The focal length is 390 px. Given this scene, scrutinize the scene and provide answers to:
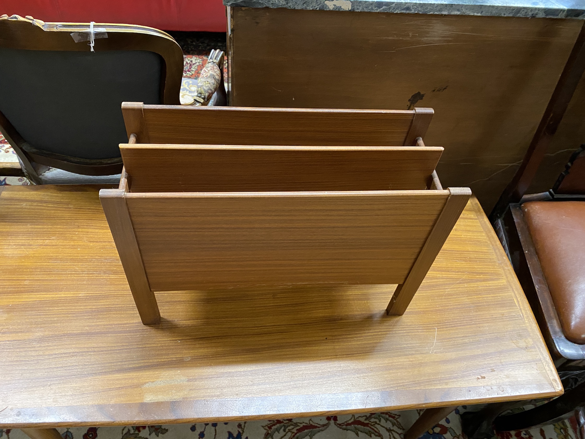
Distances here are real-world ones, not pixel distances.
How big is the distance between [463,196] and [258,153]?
29cm

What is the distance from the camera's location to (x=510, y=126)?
1071mm

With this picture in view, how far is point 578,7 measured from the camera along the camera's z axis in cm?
80

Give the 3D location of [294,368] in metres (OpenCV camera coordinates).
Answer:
(0.00, 0.26, 0.68)

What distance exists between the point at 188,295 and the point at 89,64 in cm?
51

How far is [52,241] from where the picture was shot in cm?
81

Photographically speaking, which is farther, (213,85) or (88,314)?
(213,85)

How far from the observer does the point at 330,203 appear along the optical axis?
516 millimetres

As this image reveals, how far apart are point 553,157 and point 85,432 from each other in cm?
158

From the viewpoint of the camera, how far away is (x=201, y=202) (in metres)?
0.49

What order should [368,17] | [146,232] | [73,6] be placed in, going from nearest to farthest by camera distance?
1. [146,232]
2. [368,17]
3. [73,6]

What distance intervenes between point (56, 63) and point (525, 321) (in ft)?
3.53

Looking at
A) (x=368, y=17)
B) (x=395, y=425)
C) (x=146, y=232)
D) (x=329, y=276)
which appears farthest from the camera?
(x=395, y=425)

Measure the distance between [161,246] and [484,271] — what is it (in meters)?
0.68

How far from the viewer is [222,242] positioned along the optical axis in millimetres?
558

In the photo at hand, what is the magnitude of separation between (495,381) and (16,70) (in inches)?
43.2

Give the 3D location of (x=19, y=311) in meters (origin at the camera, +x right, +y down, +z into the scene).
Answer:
(-0.49, 0.16, 0.70)

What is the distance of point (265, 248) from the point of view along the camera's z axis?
1.90 ft

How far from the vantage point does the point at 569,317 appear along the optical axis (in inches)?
32.1

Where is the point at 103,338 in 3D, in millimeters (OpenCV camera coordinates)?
(-334, 211, 686)

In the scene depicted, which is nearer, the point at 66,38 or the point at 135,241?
the point at 135,241

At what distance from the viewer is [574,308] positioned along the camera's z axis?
82 centimetres
